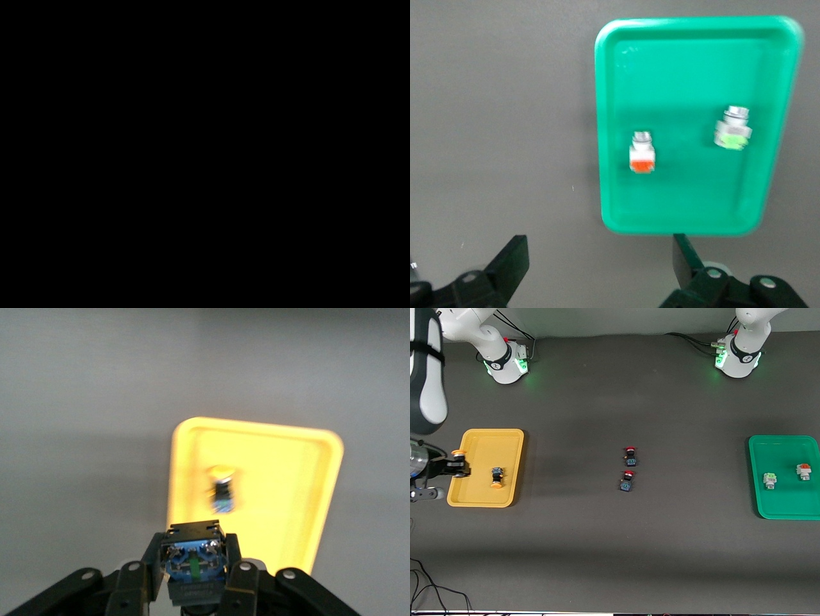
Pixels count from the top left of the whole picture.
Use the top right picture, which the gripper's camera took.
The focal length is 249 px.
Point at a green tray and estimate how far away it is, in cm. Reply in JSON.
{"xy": [621, 96], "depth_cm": 36.9}
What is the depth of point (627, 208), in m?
0.442
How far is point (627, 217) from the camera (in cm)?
43.9
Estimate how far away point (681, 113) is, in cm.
37.6
